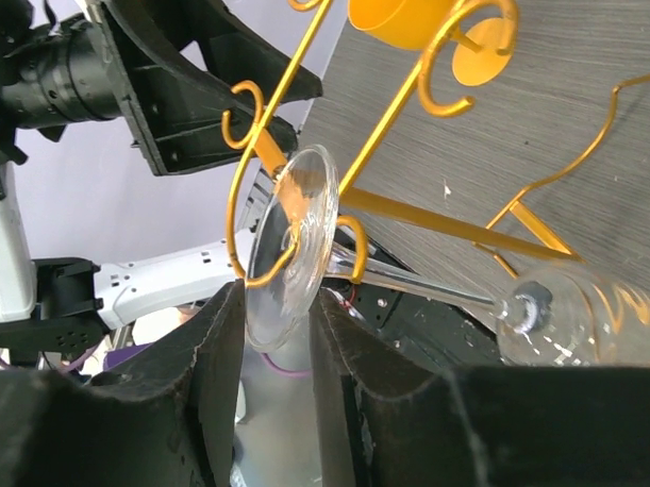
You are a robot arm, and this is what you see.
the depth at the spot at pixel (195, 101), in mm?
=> 247 millimetres.
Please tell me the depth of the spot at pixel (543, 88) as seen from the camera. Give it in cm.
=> 46.9 centimetres.
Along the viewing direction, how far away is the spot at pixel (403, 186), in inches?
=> 23.1 inches.
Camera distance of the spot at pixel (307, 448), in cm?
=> 65.0 centimetres.
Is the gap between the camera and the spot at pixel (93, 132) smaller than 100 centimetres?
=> Yes.
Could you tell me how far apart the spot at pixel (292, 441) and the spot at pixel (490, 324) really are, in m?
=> 0.365 metres.
